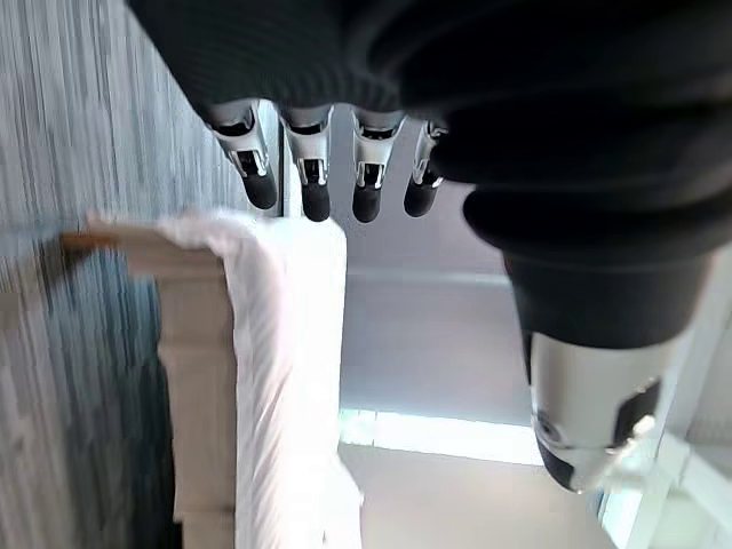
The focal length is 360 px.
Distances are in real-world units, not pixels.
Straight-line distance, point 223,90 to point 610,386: 0.120 meters.
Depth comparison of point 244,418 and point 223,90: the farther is point 244,418.
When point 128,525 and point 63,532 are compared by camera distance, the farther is point 128,525.
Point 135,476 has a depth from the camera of 1.043 meters.
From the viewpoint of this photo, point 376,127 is 0.132 meters away.
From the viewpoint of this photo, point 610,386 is 0.092 meters away.
